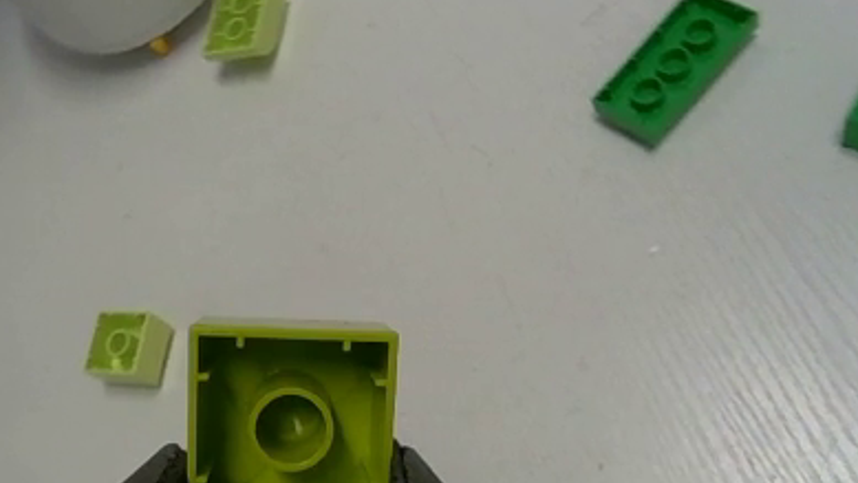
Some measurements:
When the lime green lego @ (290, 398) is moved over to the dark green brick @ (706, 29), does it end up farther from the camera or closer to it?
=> farther
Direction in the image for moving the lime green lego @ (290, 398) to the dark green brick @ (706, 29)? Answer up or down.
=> up
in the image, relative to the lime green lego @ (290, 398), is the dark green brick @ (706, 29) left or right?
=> right
